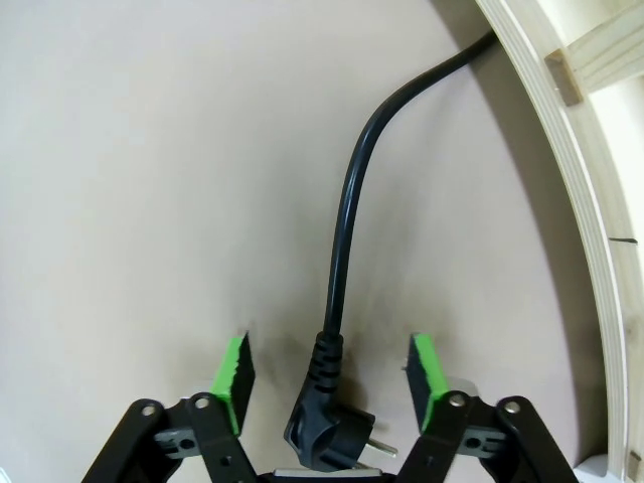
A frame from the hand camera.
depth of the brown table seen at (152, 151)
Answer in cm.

15.6 centimetres

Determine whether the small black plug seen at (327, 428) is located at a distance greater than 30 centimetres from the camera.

no

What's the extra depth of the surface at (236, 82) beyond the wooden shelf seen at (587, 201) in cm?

4.3 centimetres

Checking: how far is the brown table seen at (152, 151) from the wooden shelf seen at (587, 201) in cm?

18.9 centimetres

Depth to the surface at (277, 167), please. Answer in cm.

15.8 centimetres

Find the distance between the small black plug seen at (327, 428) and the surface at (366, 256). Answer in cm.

7.7 centimetres

